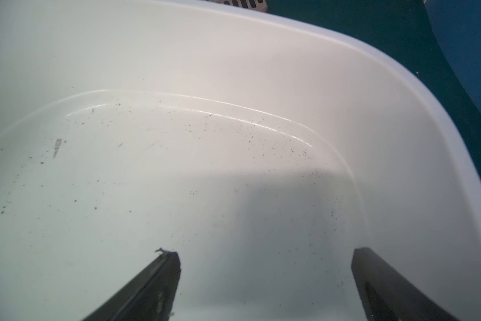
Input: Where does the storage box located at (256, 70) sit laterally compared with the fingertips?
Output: left: 0.6 cm
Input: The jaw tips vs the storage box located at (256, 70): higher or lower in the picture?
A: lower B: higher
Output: A
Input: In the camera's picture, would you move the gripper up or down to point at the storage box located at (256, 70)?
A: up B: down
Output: A
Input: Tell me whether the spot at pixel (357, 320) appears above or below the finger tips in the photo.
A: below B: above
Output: A
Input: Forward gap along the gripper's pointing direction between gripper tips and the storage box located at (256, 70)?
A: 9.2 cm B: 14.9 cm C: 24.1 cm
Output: A
